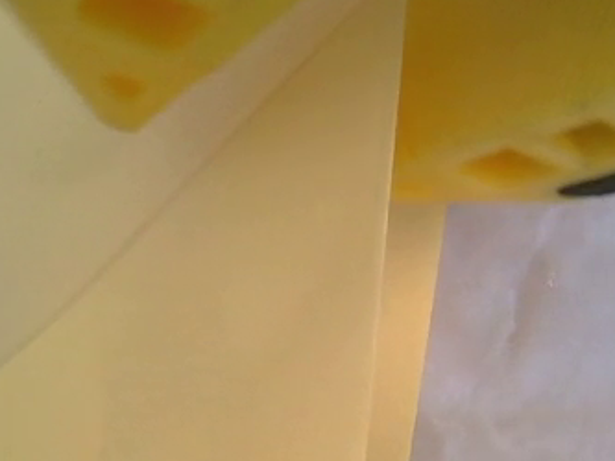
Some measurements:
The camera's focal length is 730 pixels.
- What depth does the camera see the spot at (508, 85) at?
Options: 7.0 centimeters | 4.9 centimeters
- 7.0 centimeters
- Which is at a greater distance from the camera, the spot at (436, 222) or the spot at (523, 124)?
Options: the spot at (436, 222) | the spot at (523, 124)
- the spot at (436, 222)
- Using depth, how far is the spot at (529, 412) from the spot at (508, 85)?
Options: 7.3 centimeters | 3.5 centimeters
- 7.3 centimeters
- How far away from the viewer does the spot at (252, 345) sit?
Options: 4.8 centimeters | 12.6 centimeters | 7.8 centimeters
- 12.6 centimeters
